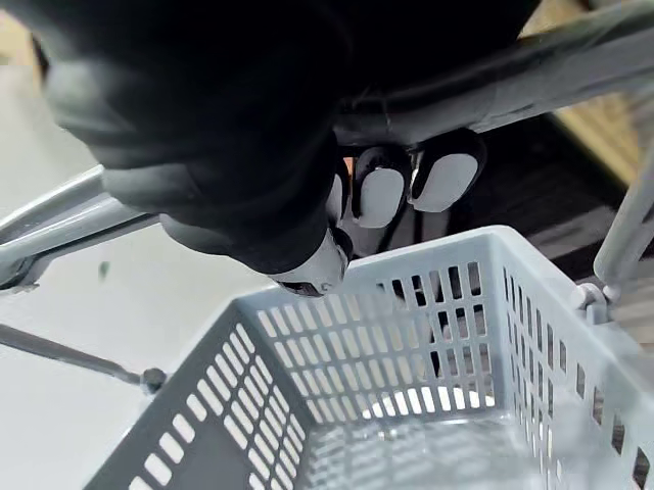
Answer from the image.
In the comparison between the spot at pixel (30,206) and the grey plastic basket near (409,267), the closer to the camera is the spot at pixel (30,206).
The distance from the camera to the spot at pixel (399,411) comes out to thirteen inches.
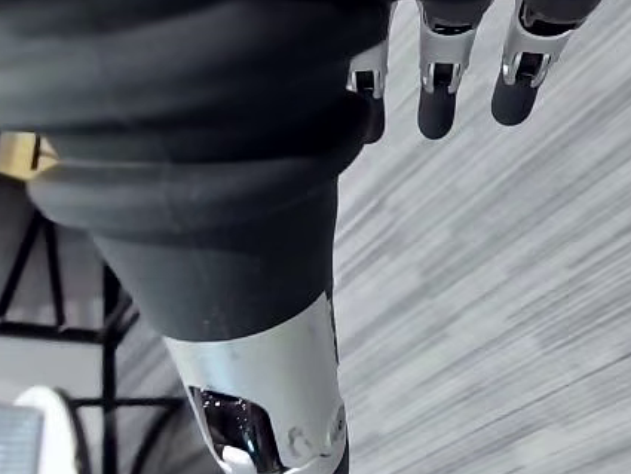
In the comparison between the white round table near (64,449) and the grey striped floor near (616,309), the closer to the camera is the grey striped floor.
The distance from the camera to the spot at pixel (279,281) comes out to four inches.
